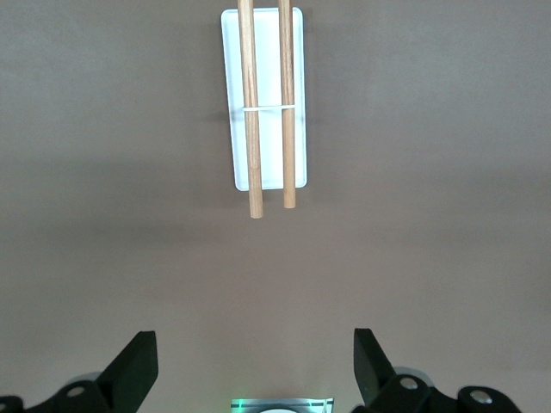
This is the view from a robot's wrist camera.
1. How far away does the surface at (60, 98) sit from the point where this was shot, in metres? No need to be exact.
It's about 0.45 m away.
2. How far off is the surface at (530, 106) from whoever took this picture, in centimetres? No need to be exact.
Maybe 48 cm.
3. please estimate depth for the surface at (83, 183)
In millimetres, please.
It's roughly 480 mm from the lens.
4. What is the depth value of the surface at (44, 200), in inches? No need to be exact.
Roughly 19 in from the viewpoint.
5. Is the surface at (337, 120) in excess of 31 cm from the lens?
yes
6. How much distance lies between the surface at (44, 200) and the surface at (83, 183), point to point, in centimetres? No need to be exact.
Straight line: 6 cm.
